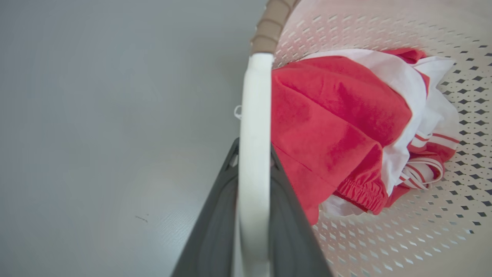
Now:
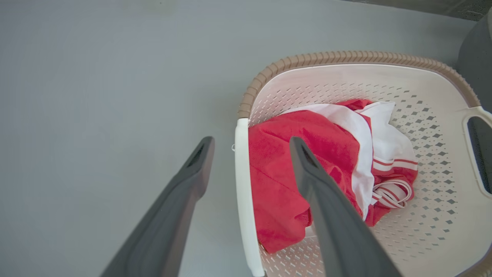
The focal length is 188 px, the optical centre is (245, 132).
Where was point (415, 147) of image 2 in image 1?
[462, 122]
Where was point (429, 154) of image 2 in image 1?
[480, 133]
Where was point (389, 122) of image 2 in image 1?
[437, 86]
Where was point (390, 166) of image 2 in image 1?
[426, 141]
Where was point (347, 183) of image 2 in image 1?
[380, 162]
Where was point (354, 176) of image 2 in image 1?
[385, 152]
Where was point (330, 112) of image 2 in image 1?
[373, 63]
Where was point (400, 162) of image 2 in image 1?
[438, 137]
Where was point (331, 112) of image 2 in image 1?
[375, 63]
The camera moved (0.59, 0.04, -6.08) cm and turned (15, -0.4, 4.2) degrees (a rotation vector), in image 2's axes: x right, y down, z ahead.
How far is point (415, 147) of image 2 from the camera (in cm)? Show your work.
Match in image 1: (462, 122)
Lens distortion: too large to triangulate
Estimated depth ≈ 24.8 cm
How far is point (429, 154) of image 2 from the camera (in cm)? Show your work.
Match in image 1: (480, 133)
Lens distortion: too large to triangulate
Estimated depth ≈ 23.3 cm
